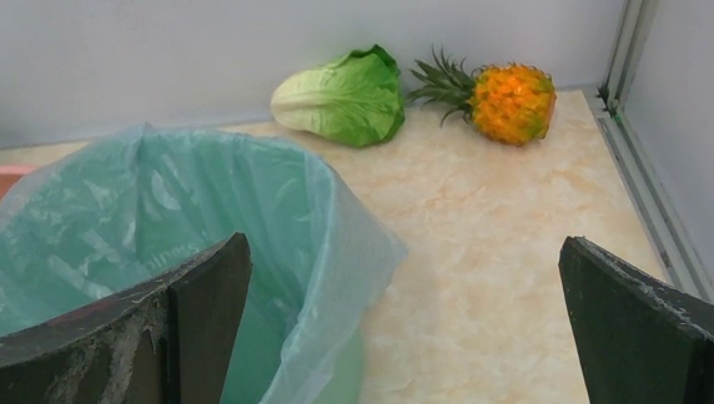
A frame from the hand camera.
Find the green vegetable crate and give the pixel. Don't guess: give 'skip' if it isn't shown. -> skip
I want to know how far the lettuce is from the camera. Use cm. Don't guess: give 'skip' if it isn't shown. -> 69.2 centimetres
Kindly provide the distance between pixel (546, 129) and pixel (151, 3). Use cm. -> 50.9 centimetres
Locate a pineapple and estimate the distance from the camera (cm). Don't guess: give 'skip' if it isn't shown. -> (511, 101), 63.2 centimetres
Say the depth of pixel (376, 62). Use cm. -> 69.7 centimetres
